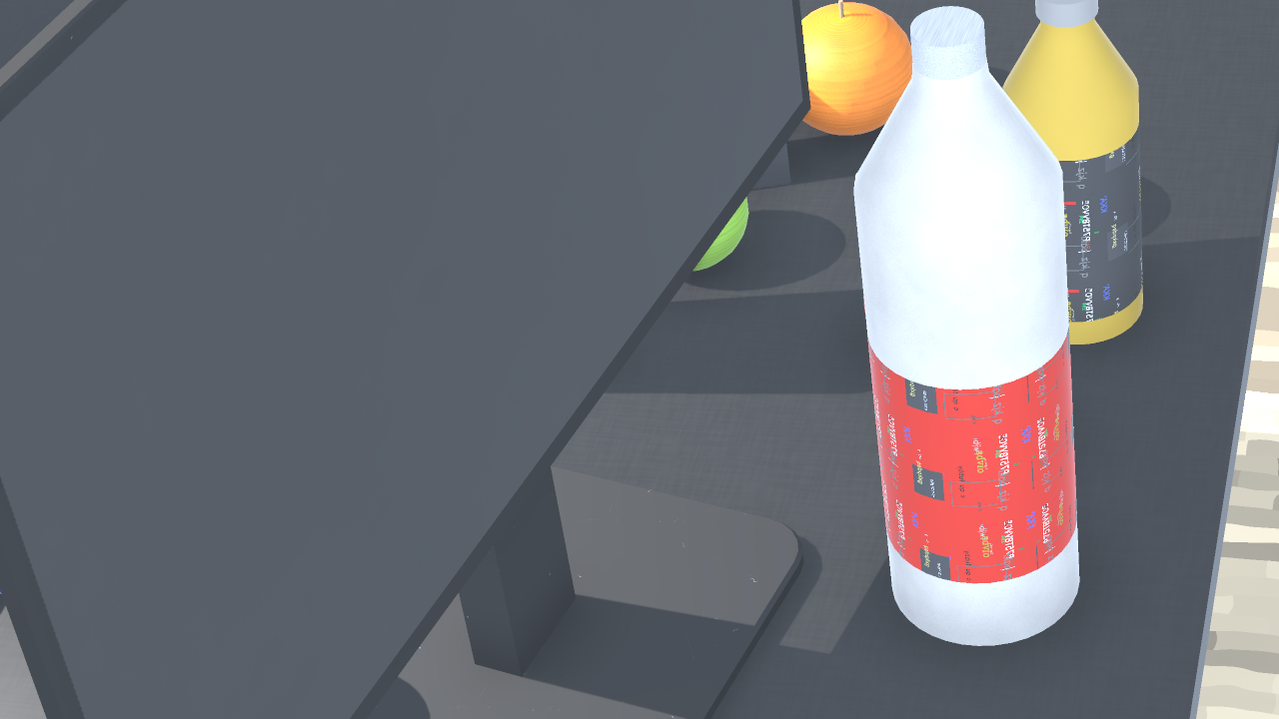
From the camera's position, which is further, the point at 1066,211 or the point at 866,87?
the point at 866,87

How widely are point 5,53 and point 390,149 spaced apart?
0.791 m

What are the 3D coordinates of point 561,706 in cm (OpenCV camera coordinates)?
(-3.6, 15.9, 134.9)

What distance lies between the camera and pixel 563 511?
4.762ft

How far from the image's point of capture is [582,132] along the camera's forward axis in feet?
4.230

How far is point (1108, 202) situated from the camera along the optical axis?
4.798 ft

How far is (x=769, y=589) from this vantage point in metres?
1.391

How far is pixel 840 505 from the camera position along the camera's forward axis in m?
1.445

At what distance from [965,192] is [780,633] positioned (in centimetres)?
27.1

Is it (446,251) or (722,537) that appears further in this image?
(722,537)

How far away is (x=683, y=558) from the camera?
1.415m

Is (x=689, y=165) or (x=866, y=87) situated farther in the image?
(x=866, y=87)

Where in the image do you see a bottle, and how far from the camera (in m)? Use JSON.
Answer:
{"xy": [1093, 159], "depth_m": 1.443}

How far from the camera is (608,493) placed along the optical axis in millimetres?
1458

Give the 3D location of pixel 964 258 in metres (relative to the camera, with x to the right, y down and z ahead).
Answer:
(0.134, -0.042, 1.217)

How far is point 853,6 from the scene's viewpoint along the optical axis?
1660 mm

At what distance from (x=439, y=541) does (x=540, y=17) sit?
0.735 ft

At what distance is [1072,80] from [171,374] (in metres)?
0.556
